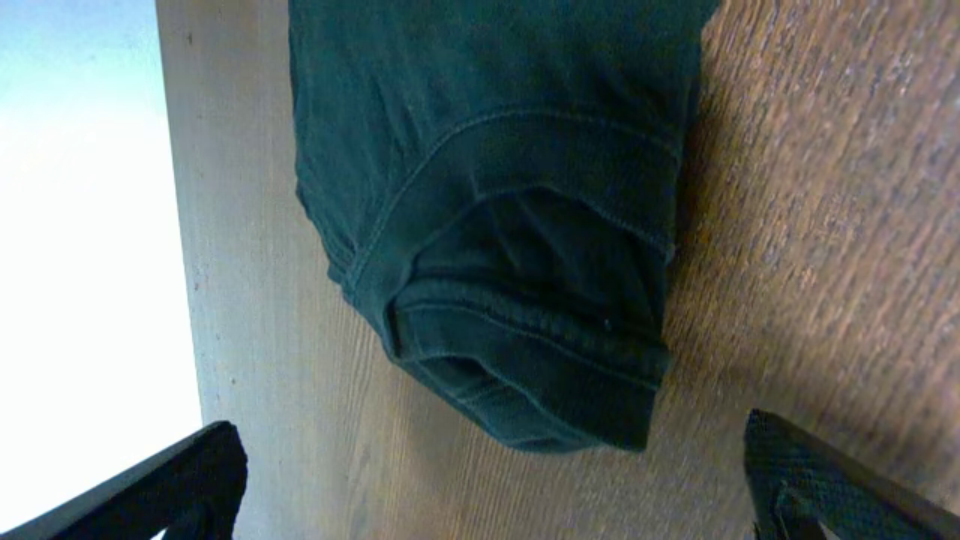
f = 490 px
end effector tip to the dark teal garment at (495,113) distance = 7.1 centimeters
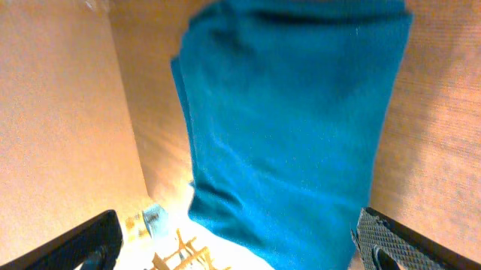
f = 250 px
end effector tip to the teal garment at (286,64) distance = 9.7 centimeters
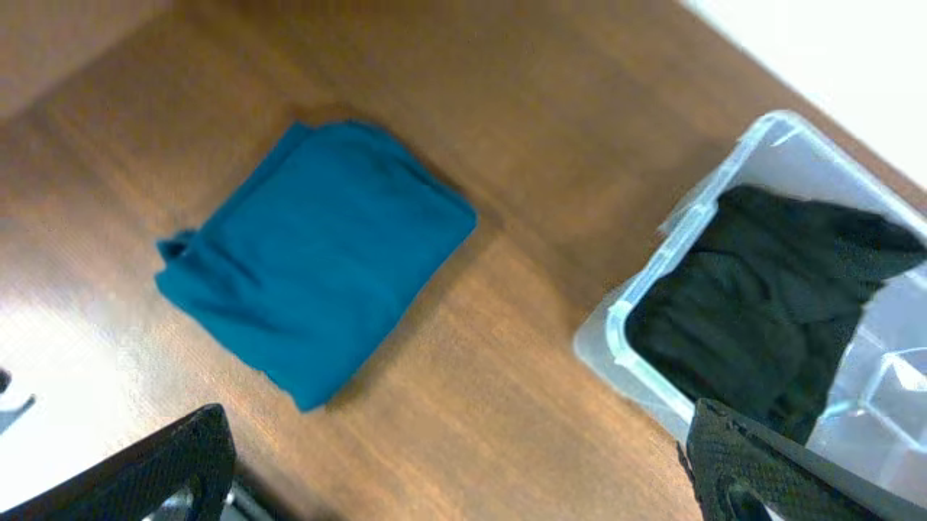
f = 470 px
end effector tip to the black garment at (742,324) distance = 37.7 centimeters
